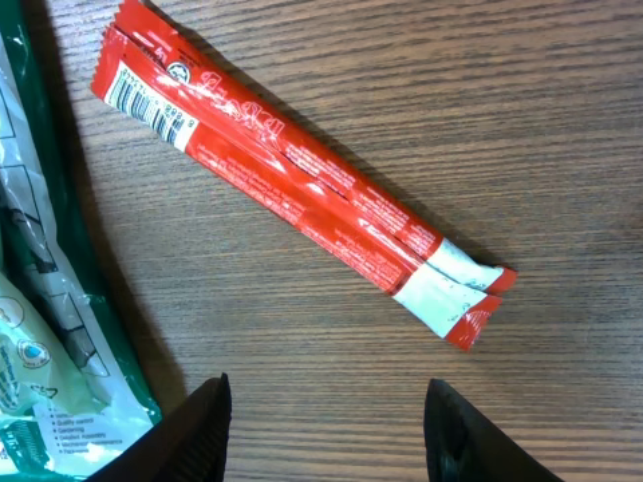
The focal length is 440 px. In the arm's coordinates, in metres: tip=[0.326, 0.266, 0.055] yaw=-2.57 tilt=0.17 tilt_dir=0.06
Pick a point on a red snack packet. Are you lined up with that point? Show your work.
Red snack packet: at (135, 86)
Where the gripper would land: (355, 275)
Offset right in the picture ≈ -0.069 m
Offset up in the picture ≈ 0.065 m
Picture right, in the arm's axes = (cos(yaw), sin(yaw)) = (cos(-2.57), sin(-2.57)) = (-0.841, -0.541)
Picture up, in the arm's axes = (-sin(yaw), cos(yaw)) = (0.541, -0.841)
Move = offset right × picture right + offset up × picture up = -0.069 × (-0.841, -0.541) + 0.065 × (0.541, -0.841) = (0.093, -0.017) m
Goal = tip + move = (0.326, 0.266) + (0.093, -0.017) = (0.419, 0.249) m
Length of the move = √(0.093² + (-0.017)²) = 0.095 m
Lined up (within 0.02 m)? 0.095 ≥ 0.02, so no
